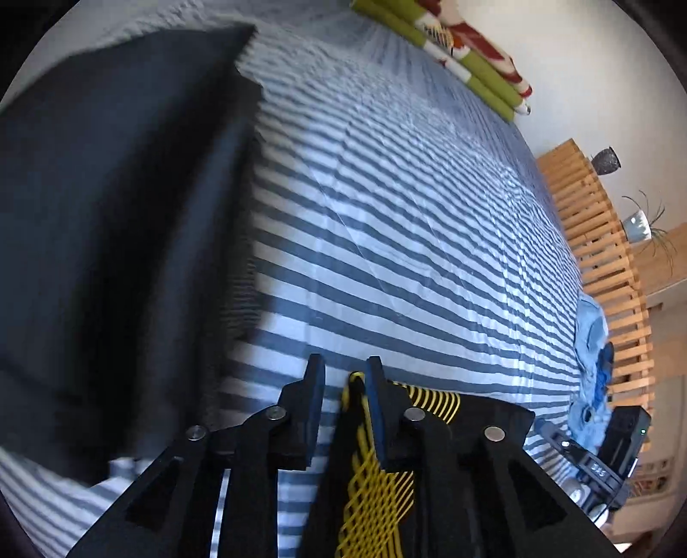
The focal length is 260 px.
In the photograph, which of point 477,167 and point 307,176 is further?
point 477,167

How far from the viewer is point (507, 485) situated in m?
0.044

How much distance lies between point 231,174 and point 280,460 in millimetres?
149

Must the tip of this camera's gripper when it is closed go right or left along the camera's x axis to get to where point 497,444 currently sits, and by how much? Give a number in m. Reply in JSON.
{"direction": "right", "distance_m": 0.044}

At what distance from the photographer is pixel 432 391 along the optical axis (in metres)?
0.210

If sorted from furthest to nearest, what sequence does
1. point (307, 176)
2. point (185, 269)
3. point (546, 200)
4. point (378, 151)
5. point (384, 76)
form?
point (546, 200) → point (384, 76) → point (378, 151) → point (307, 176) → point (185, 269)

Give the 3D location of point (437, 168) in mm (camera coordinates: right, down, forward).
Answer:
(135, -184, 342)

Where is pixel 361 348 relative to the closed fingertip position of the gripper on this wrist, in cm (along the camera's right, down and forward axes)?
(1.3, 0.7, 6.8)

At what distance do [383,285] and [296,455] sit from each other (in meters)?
0.176

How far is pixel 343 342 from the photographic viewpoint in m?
0.193

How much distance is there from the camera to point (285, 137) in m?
0.218

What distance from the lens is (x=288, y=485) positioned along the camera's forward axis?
14.1cm

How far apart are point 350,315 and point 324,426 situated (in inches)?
3.35

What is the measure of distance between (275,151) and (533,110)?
172.3 cm

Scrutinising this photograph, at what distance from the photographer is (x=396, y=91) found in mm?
388

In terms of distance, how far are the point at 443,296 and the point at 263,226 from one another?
186mm

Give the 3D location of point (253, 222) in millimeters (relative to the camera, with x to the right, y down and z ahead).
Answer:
(-67, -52, 182)

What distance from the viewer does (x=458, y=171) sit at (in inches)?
14.87

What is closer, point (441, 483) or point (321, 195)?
point (441, 483)

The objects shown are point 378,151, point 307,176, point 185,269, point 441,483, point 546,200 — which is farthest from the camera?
point 546,200

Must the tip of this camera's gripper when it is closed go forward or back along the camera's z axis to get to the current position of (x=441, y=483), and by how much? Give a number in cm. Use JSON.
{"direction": "back", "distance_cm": 8.3}

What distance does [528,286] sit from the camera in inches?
15.33

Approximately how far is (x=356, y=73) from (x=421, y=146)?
187mm

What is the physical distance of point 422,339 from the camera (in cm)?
23.2

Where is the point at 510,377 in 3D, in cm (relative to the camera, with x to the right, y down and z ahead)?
(22.0, 11.3, 29.1)

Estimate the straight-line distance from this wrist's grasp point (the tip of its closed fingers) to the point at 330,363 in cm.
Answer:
5.5

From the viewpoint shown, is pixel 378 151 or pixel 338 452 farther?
pixel 378 151
